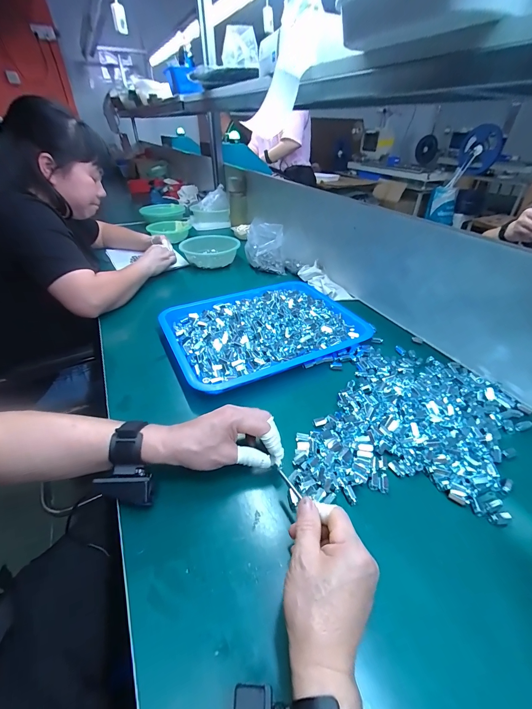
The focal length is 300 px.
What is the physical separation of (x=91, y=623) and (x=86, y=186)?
35.97 inches

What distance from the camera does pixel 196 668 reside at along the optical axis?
25.6cm

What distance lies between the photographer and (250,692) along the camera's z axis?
0.732ft

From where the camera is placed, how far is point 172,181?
6.343 ft

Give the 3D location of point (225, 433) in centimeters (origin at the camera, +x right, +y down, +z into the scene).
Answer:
(-4.8, 9.4, 36.4)

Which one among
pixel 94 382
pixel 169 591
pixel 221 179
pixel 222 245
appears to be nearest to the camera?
pixel 169 591

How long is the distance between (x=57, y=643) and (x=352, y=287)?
843 millimetres

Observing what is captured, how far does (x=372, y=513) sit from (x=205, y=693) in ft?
0.749

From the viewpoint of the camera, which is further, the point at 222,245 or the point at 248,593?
the point at 222,245

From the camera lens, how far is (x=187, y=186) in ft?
5.685

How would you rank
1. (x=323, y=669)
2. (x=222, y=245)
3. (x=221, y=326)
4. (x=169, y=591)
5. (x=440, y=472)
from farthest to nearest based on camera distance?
(x=222, y=245), (x=221, y=326), (x=440, y=472), (x=169, y=591), (x=323, y=669)

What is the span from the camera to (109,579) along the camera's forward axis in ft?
1.328

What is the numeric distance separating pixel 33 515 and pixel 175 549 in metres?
1.056

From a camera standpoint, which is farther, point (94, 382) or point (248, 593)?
point (94, 382)

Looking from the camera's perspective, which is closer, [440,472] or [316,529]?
[316,529]

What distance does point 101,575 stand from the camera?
40.5 cm

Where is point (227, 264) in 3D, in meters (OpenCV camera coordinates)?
(-0.122, -0.287, 0.966)

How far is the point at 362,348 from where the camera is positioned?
610 millimetres

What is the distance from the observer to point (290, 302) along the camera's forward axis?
676mm

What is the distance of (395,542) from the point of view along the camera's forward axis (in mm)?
339

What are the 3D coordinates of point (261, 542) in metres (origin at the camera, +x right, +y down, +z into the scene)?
(-0.005, 0.209, 0.336)

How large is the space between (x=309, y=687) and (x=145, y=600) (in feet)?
0.564

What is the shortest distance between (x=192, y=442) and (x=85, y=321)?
0.604 metres
